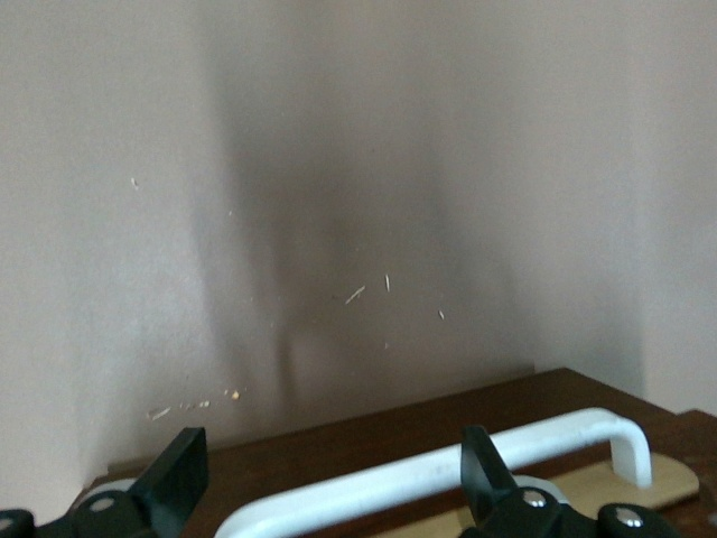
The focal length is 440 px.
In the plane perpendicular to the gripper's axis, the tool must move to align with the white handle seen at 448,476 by 2 inches right and 1 inch down.
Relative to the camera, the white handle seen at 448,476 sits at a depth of 7 inches.
